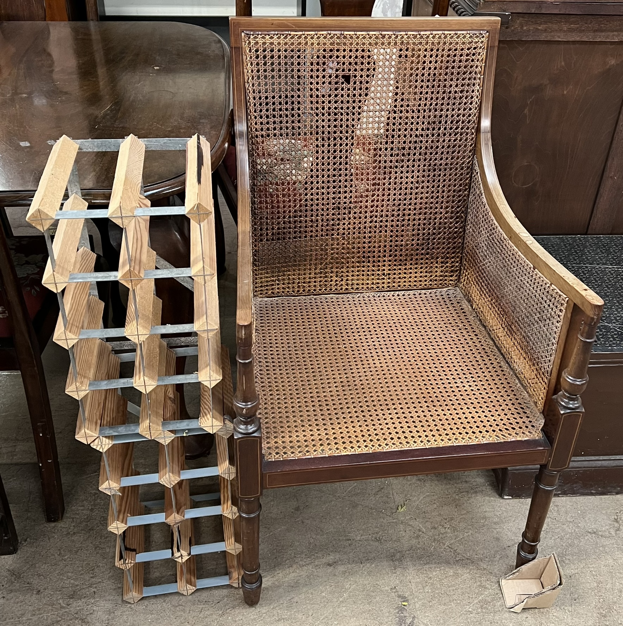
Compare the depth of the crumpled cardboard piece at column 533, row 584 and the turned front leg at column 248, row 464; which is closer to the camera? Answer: I'd say the turned front leg.
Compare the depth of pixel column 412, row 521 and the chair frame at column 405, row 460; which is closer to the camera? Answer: I'd say the chair frame at column 405, row 460.
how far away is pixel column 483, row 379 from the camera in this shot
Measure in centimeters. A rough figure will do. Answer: 187 cm.
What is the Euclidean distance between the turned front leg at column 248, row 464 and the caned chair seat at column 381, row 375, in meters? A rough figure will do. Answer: Roughly 0.32 m in a straight line.
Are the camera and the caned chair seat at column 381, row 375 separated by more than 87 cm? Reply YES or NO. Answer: YES
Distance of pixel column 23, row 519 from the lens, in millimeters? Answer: Somewhere near 2121 mm.
